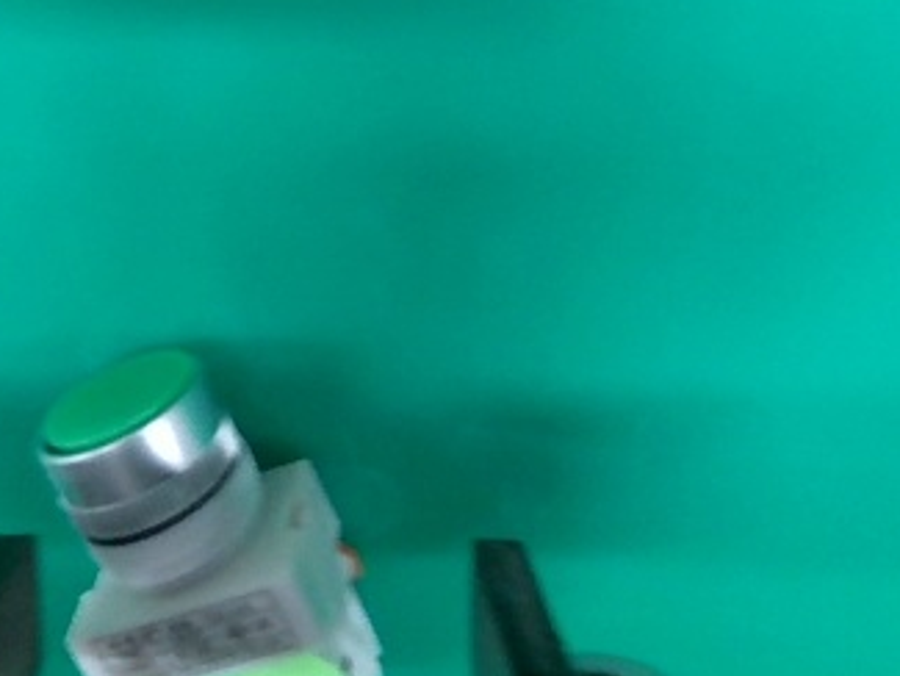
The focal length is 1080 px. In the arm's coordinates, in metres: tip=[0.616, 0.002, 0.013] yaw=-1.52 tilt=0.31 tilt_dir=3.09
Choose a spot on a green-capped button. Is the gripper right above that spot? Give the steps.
Green-capped button: pixel (173, 541)
Spot straight below the gripper: (254, 587)
Error right in the image ≈ -0.010 m
Error up in the image ≈ 0.017 m
Image right, in the arm's axes = (cos(yaw), sin(yaw)) = (cos(-1.52), sin(-1.52)) = (0.051, -0.999)
Image up, in the arm's axes = (-sin(yaw), cos(yaw)) = (0.999, 0.051)
Move = error right × image right + error up × image up = -0.010 × (0.051, -0.999) + 0.017 × (0.999, 0.051) = (0.016, 0.011) m
Target = tip + move = (0.616, 0.002) + (0.016, 0.011) = (0.632, 0.013) m
Distance to move = √(0.016² + 0.011²) = 0.019 m
Lined up (within 0.02 m)? 0.019 < 0.02, so yes
